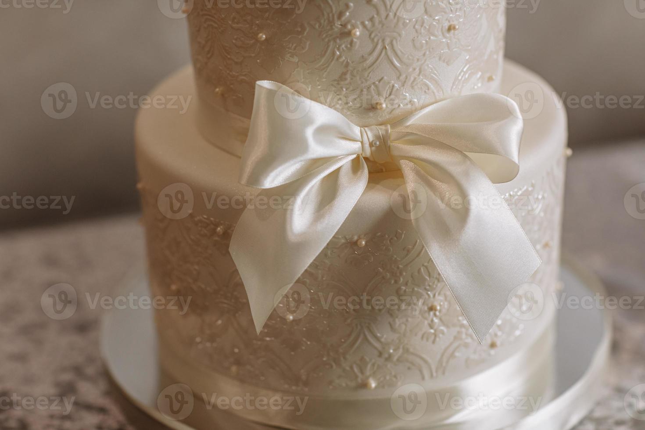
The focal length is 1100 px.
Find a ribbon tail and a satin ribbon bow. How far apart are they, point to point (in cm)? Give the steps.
Ribbon tail: pixel (468, 233), depth ≈ 53.0 cm
Satin ribbon bow: pixel (340, 178), depth ≈ 54.0 cm
Gap across the image ≈ 6.7 cm
Depth gap = 54.0 − 53.0 = 1.0 cm
Total distance = √(gap across the image² + depth gap²) = √(6.7² + 1.0²) = 6.8 cm
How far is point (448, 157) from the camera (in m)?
0.539
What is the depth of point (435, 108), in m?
0.552
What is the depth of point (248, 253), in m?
0.545
